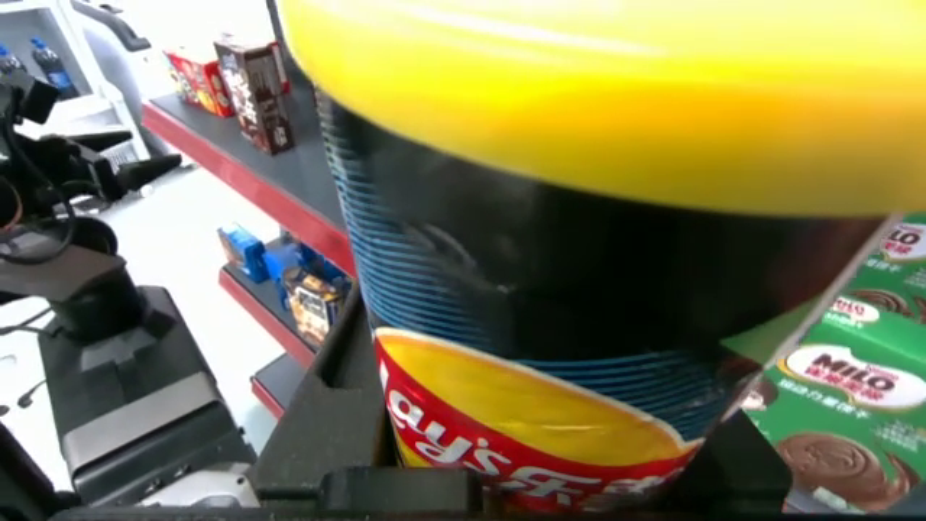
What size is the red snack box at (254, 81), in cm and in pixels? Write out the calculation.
Actual span ≈ 15.1 cm
Endpoints: (245, 43), (271, 153)
Span in the image = √((271 − 245)² + (153 − 43)²) = 113 px
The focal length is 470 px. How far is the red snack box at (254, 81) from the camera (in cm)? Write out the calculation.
Depth = focal length × actual span / span in the image = 470 × 15.1 / 113 = 62.8 cm
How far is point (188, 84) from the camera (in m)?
0.82
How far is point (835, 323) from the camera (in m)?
0.26
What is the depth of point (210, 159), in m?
0.75
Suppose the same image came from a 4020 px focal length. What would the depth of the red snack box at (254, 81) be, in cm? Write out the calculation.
Depth = focal length × actual span / span in the image = 4020 × 15.1 / 113 = 537.2 cm
